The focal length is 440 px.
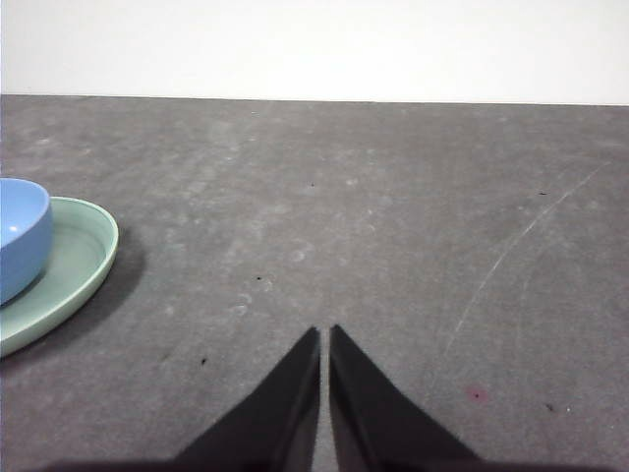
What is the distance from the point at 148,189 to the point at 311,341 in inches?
15.60

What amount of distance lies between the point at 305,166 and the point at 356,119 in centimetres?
16.9

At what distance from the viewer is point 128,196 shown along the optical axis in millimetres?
446

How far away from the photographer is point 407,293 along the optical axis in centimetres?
31.5

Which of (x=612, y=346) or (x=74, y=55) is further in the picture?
(x=74, y=55)

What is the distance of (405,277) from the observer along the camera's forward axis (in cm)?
33.0

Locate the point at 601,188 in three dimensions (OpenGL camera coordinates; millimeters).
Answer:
(277, 46, -441)

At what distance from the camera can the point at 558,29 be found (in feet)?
1.98

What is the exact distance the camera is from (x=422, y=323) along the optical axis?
0.29 metres

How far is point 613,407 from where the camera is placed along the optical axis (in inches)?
9.25

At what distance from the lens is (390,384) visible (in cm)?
8.9

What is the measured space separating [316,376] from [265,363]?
0.547ft

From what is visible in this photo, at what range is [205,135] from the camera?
23.02 inches

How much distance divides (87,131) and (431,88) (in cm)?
49.3

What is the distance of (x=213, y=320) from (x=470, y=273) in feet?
0.62

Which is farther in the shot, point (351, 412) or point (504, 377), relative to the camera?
point (504, 377)

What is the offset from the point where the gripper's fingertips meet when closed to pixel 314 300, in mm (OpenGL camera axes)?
(-6, -17, -187)

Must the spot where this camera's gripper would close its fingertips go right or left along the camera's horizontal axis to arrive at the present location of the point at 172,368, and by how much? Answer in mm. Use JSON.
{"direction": "left", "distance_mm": 89}

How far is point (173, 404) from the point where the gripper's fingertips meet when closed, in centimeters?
15.8

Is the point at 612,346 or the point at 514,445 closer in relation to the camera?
the point at 514,445

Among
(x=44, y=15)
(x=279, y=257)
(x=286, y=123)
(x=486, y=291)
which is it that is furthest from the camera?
(x=44, y=15)

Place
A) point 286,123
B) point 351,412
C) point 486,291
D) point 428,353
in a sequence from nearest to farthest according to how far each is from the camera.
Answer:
point 351,412, point 428,353, point 486,291, point 286,123

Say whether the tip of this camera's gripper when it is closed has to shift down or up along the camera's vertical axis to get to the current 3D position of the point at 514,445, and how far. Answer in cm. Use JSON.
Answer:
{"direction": "down", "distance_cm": 7.4}

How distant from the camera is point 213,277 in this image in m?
0.33

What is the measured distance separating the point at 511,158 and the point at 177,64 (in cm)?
51.3

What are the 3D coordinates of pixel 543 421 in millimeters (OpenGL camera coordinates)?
(114, -96, -229)

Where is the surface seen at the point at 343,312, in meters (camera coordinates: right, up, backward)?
(0.014, -0.053, -0.300)
